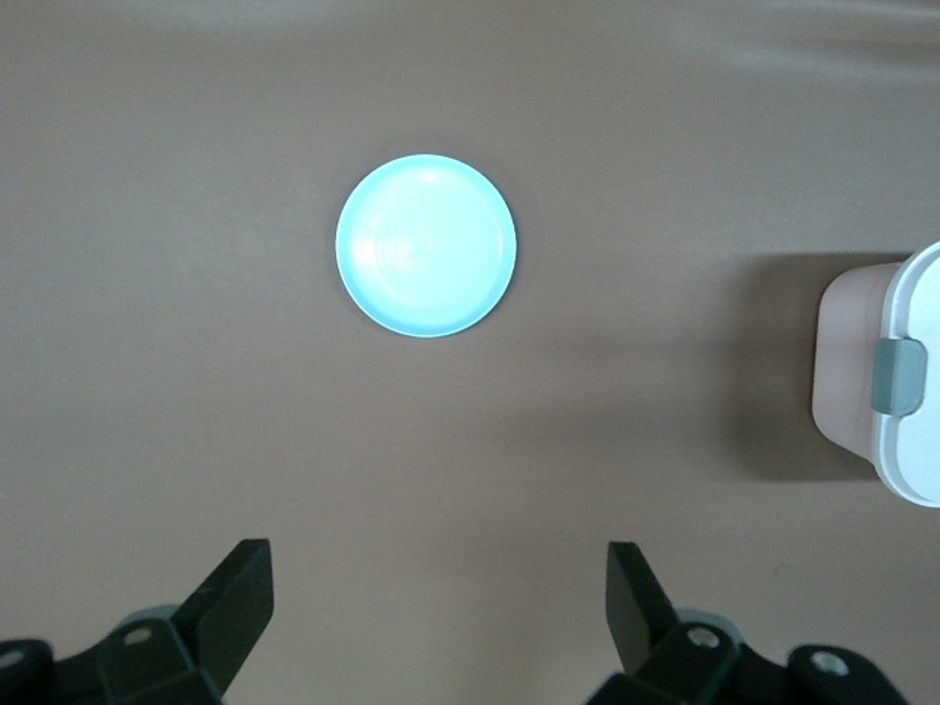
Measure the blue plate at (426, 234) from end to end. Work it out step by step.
True size ≈ 18.6 cm
Edge pixels: (426, 154), (426, 337)
Size in the image = 337 − 154 = 183 px
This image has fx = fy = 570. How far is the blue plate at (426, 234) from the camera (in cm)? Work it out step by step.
Depth = focal length × true size / size in the image = 570 × 18.6 / 183 = 57.9 cm
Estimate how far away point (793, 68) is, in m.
0.594
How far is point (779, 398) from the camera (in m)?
0.637
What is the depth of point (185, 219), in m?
0.591
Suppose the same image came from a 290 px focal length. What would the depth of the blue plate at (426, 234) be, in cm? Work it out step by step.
Depth = focal length × true size / size in the image = 290 × 18.6 / 183 = 29.5 cm
